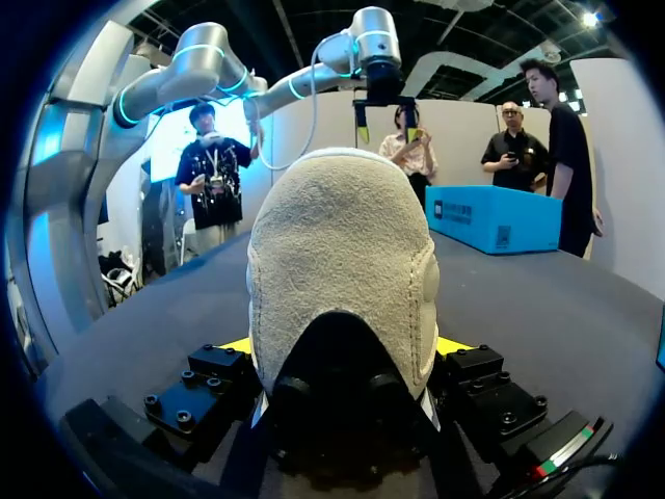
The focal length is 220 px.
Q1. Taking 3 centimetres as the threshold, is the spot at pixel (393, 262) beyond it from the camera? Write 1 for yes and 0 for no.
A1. 1

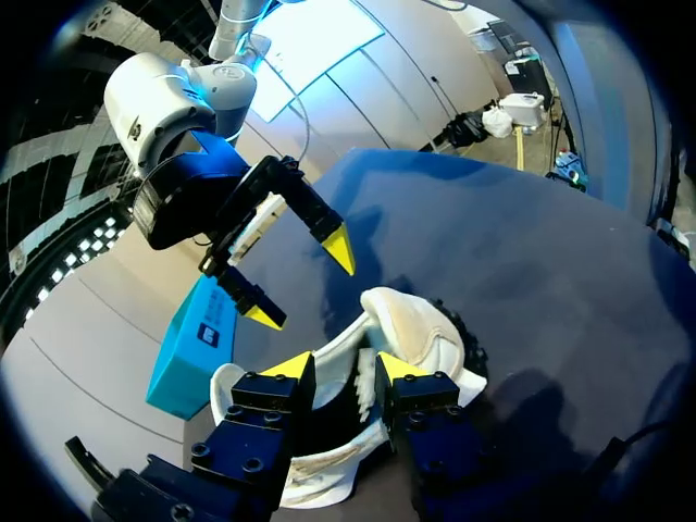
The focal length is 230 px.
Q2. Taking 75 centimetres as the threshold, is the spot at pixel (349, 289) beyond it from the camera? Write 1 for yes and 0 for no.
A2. 0

